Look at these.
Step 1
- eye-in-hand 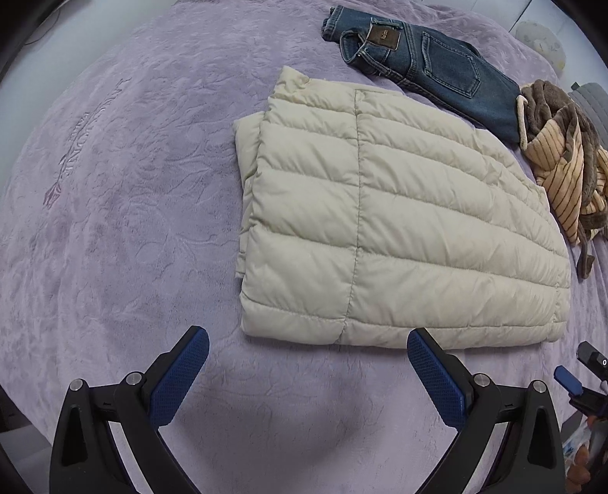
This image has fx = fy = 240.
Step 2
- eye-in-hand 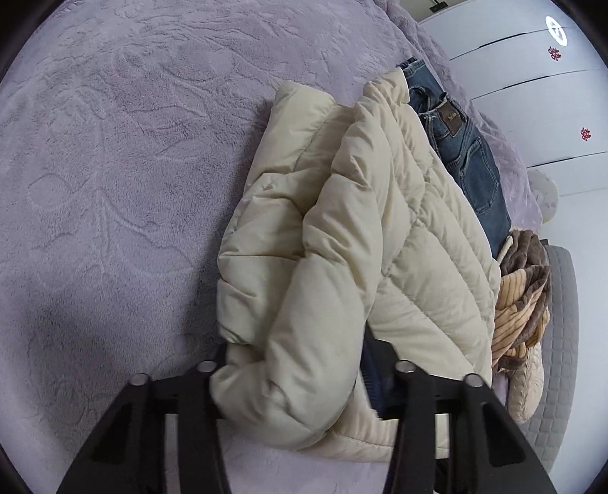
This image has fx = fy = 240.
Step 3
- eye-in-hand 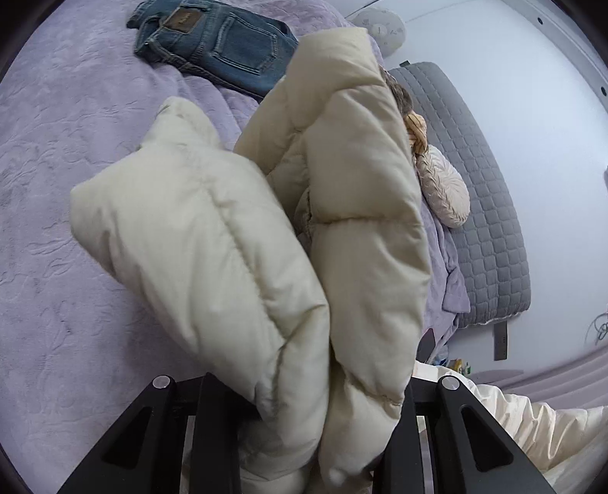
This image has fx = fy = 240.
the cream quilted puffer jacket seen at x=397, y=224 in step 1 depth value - 161mm
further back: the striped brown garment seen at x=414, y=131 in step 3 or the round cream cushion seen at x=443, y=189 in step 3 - The round cream cushion
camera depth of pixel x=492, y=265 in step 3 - 893mm
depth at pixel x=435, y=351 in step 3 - 707mm
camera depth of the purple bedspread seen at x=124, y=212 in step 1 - 191mm
